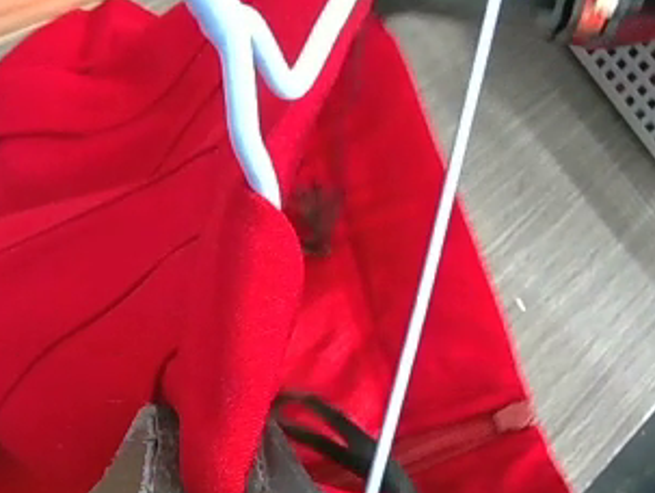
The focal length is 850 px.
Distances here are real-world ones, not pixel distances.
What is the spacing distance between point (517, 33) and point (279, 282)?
51.4cm

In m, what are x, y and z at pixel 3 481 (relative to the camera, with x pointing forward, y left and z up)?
(0.271, 0.109, -0.079)

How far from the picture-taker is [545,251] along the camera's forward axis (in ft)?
1.710

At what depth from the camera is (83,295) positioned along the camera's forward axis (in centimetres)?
30.6

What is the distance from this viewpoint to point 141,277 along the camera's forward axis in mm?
311

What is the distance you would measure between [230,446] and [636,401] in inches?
17.37

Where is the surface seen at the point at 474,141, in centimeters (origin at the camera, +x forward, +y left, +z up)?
(53.7, -8.7, 6.2)

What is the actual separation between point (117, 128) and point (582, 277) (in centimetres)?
29.7

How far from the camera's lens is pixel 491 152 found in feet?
1.766

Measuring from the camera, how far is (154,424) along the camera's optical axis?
12.7cm

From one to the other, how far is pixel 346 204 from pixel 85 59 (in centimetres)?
14.1

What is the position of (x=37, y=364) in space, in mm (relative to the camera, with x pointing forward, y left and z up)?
(288, 102, -41)

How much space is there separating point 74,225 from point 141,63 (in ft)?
0.335

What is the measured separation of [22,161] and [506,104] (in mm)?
324

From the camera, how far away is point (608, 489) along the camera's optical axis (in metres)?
0.476

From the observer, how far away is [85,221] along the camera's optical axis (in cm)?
32.5

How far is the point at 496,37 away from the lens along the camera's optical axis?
583mm

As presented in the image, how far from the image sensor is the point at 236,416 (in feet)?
0.362
